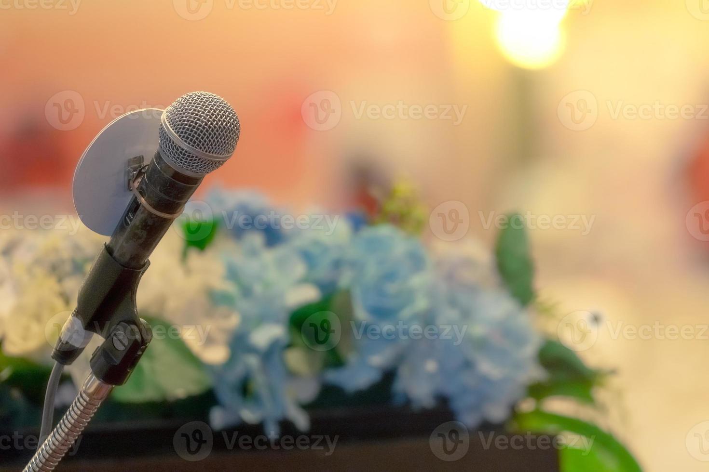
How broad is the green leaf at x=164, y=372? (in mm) 82 millimeters.
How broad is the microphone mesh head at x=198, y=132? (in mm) 46 millimeters.
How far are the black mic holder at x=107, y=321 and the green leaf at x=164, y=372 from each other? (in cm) 27.6 centimeters.
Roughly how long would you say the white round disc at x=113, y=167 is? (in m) 0.079 meters.
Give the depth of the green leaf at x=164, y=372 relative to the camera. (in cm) 72.5 centimeters.
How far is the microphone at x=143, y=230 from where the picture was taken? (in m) 0.435 meters.
